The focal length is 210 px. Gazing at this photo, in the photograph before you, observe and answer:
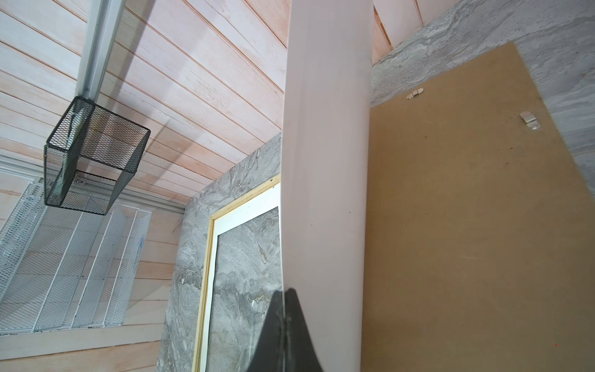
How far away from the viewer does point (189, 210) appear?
844 millimetres

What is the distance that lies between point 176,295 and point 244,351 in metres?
0.403

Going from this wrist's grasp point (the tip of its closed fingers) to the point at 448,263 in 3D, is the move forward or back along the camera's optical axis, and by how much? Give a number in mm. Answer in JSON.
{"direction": "forward", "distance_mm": 138}

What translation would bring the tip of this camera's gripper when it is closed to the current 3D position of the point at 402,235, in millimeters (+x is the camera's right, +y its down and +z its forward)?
(158, 15, 178)

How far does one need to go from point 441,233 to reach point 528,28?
0.822 feet

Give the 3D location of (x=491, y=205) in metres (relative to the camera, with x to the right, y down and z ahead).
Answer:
(0.224, 0.023, 0.223)

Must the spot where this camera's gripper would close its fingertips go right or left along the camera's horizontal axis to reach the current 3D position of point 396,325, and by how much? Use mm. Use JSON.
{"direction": "right", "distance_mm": 138}

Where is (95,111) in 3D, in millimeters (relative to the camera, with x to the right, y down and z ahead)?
(-378, -136, 420)

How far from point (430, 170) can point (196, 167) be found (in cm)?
63.3

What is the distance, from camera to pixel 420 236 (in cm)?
25.9

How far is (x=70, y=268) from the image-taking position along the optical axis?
0.588 m

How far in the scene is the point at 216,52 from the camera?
0.385 metres

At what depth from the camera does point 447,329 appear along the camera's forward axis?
0.218 m

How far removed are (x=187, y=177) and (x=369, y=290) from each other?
26.07 inches

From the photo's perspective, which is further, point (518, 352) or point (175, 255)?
point (175, 255)

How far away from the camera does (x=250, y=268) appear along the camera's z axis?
469 mm

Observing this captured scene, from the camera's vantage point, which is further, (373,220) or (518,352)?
(373,220)

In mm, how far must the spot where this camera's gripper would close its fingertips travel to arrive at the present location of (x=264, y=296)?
360

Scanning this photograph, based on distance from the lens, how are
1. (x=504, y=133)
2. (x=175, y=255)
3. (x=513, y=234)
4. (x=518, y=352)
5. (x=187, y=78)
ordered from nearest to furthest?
(x=518, y=352), (x=513, y=234), (x=504, y=133), (x=187, y=78), (x=175, y=255)

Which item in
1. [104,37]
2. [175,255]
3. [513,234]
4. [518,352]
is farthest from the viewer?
[175,255]

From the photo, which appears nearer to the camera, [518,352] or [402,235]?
[518,352]

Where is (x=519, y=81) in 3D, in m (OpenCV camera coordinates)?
(0.271, -0.108, 0.238)

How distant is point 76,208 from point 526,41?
3.139 ft

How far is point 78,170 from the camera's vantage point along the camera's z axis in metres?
0.611

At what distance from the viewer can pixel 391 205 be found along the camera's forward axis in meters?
0.293

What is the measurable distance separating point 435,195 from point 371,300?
152 mm

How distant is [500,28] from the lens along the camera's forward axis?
26.6 cm
